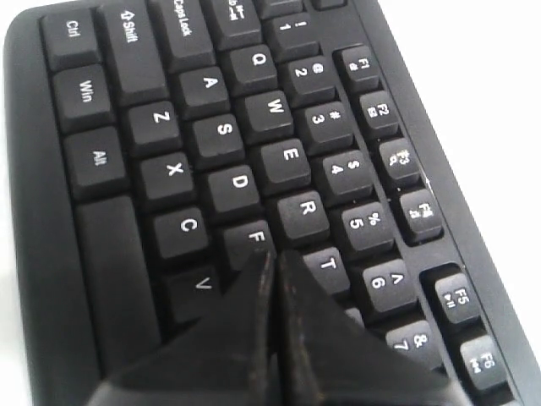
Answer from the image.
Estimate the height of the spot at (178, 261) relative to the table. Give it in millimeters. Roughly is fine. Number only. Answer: 21
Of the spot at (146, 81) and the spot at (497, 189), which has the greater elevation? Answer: spot at (146, 81)
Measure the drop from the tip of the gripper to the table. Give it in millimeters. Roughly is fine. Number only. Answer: 25
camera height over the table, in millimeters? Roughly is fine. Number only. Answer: 148
